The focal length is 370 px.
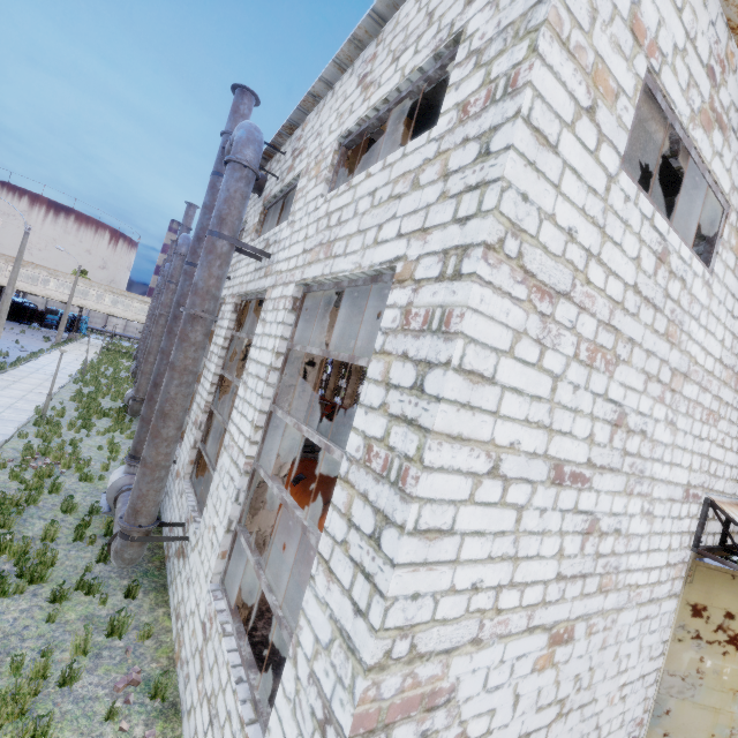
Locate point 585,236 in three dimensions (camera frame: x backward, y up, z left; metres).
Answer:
(-3.46, 1.24, -2.03)

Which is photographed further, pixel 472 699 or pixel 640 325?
pixel 640 325

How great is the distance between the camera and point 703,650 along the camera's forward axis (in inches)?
246

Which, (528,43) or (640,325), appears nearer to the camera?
(528,43)

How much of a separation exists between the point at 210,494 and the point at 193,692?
3.00m

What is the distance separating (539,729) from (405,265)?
5408mm

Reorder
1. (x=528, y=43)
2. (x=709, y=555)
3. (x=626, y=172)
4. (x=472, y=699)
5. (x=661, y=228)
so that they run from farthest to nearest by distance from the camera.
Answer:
(x=709, y=555) > (x=661, y=228) > (x=626, y=172) > (x=472, y=699) > (x=528, y=43)

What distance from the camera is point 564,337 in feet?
11.5

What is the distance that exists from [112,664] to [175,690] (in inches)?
46.1

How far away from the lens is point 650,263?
420cm

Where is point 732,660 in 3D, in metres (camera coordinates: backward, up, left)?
(-6.28, -4.95, -6.19)

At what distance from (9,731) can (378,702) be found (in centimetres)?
565

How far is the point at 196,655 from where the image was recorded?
18.8 feet

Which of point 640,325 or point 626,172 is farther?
point 640,325

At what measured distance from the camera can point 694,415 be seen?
5504 millimetres

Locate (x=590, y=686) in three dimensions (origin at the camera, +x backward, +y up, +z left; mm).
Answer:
(-4809, -4140, -2893)

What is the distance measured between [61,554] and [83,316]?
66.0 metres

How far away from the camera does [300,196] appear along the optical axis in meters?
7.20

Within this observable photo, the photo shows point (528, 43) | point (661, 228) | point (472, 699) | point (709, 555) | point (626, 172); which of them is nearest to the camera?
point (528, 43)

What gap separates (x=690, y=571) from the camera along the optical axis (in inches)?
245

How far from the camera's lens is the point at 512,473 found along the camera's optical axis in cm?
334

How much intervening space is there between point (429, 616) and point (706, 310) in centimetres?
559

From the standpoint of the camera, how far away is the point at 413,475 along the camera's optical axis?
111 inches
